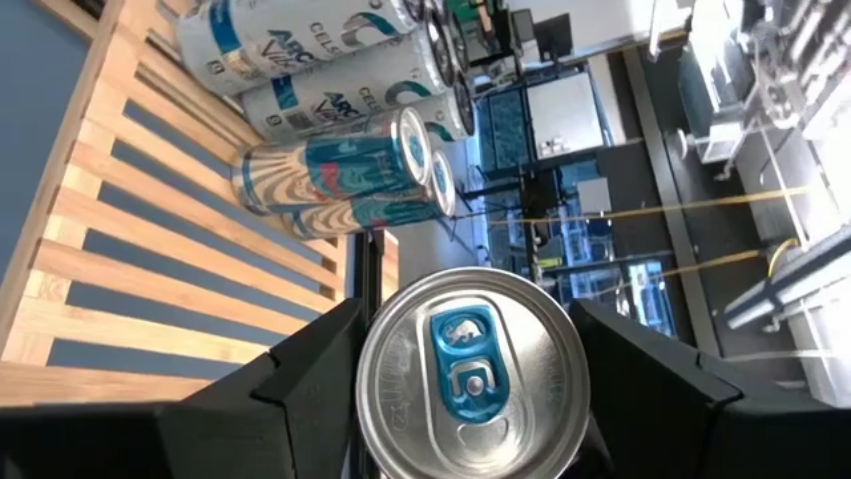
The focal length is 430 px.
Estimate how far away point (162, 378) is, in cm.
23.6
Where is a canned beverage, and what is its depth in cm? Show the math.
Position in the image: (471, 390)
Edge pixels: (358, 371), (588, 374)
Span in the image = sqrt((588 - 358)**2 + (374 - 371)**2) = 230 px
Physical span ~ 5.0 cm
Depth = focal length * physical span / span in the image = 430 * 5.0 / 230 = 9.3 cm
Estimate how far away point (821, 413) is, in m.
0.047
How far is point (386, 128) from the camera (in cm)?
26.0
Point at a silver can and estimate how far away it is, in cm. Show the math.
Position in the image: (396, 72)
Edge pixels: (256, 128), (446, 49)
Span in the image = sqrt((446 - 256)**2 + (128 - 49)**2) = 206 px
Physical span ~ 14.9 cm
Depth = focal length * physical span / span in the image = 430 * 14.9 / 206 = 31.1 cm
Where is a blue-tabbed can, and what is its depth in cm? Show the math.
Position in the image: (364, 159)
Edge pixels: (324, 132), (339, 201)
Span in the image = sqrt((339 - 324)**2 + (201 - 132)**2) = 71 px
Physical span ~ 4.5 cm
Depth = focal length * physical span / span in the image = 430 * 4.5 / 71 = 27.3 cm
